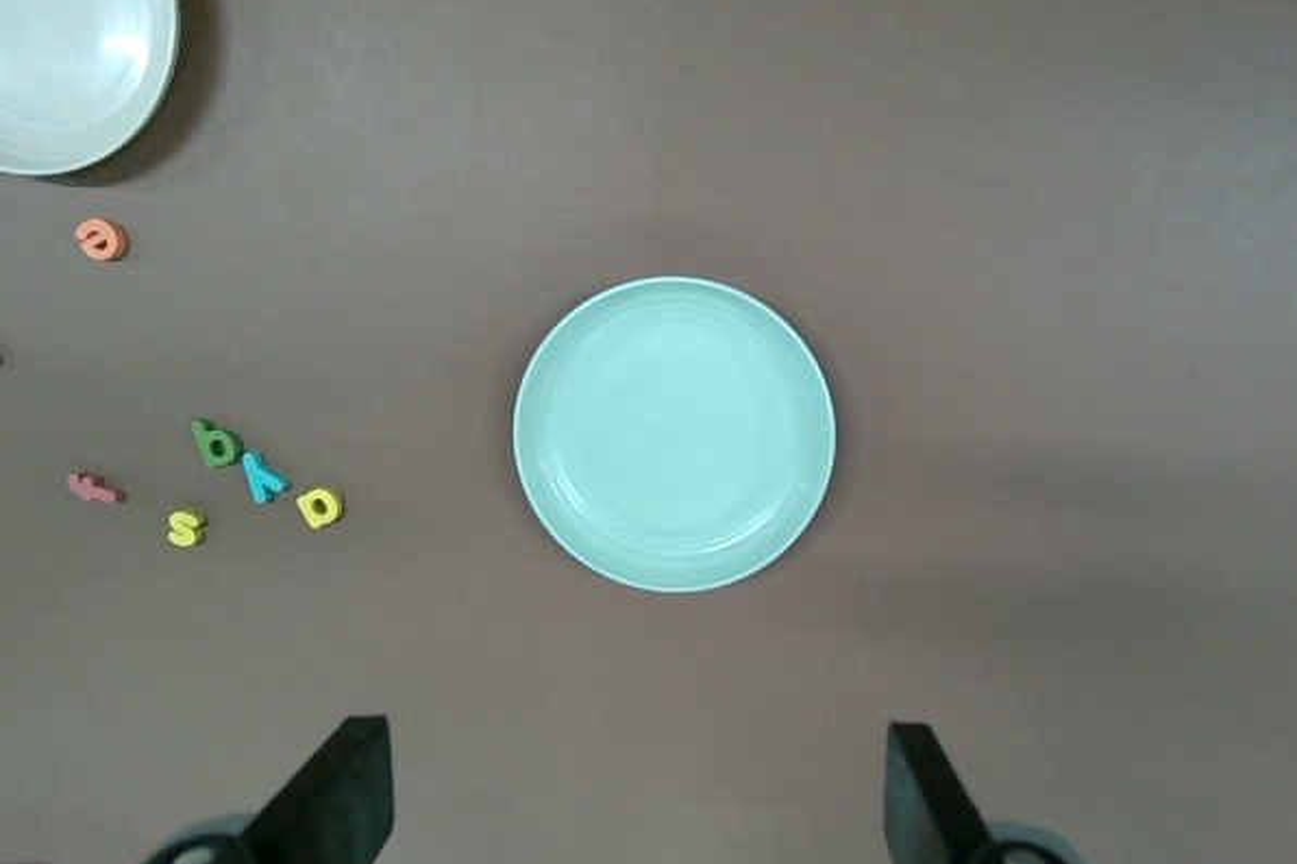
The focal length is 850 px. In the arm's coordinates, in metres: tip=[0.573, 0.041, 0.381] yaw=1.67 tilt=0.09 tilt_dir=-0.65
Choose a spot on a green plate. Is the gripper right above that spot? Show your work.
Green plate: at (675, 425)
Where the gripper would land: (713, 421)
Gap right in the image: about -0.024 m
Gap up in the image: about -0.003 m
Image right, in the arm's axes = (cos(yaw), sin(yaw)) = (cos(1.67), sin(1.67)) = (-0.099, 0.995)
Image up, in the arm's axes = (-sin(yaw), cos(yaw)) = (-0.995, -0.099)
Move = gap right * image right + gap up * image up = -0.024 * (-0.099, 0.995) + (-0.003) * (-0.995, -0.099) = (0.005, -0.024) m
Target = tip + move = (0.573, 0.041) + (0.005, -0.024) = (0.578, 0.017) m
Length of the move = sqrt(0.005^2 + (-0.024)^2) = 0.025 m
Lined up (within 0.02 m)? 0.025 >= 0.02, so no
